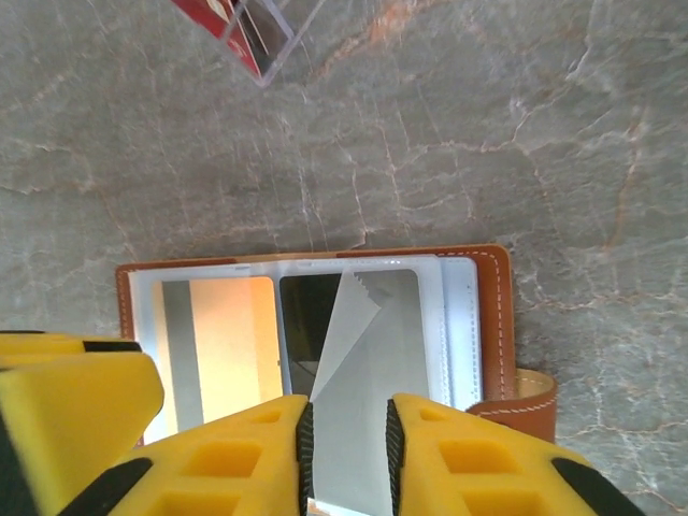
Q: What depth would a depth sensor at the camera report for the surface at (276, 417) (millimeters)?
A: 79mm
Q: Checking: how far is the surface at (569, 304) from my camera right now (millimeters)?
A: 130mm
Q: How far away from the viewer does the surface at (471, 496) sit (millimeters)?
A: 56mm
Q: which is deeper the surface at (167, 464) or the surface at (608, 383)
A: the surface at (608, 383)
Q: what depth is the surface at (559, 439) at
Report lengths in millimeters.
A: 135mm
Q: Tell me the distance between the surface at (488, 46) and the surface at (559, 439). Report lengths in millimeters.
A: 128mm
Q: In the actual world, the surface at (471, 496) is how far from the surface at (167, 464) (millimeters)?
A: 43mm
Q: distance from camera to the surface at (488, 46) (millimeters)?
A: 132mm
